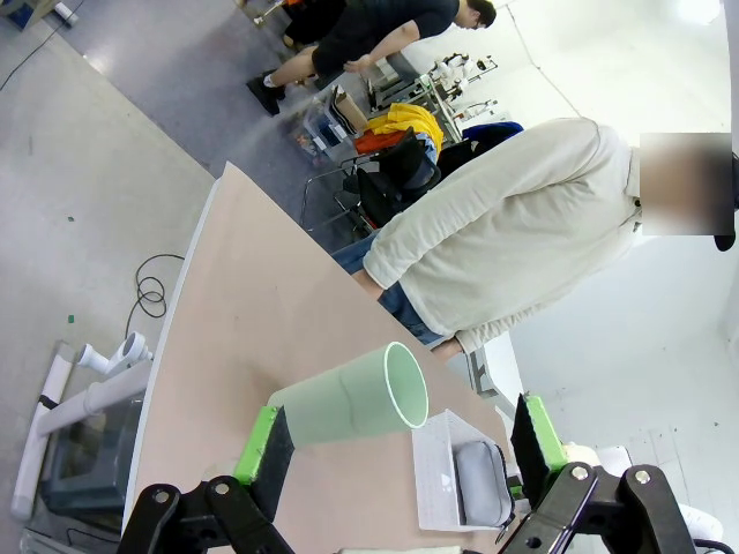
Prompt: Depth reading at the cup at pixel [348, 404]?
Response: 1.3 feet.

Prompt: is the point at [419, 88] nearer to camera compared to the point at [174, 429]
(Y/N)
Response: N.

Prompt: Depth of the point at [634, 272] from the viewer?
Response: 9.1 feet.

Prompt: depth from camera for the point at [597, 360]
Response: 11.2 feet.

Prompt: What is the depth value of the point at [229, 94]?
Response: 7.2 feet.

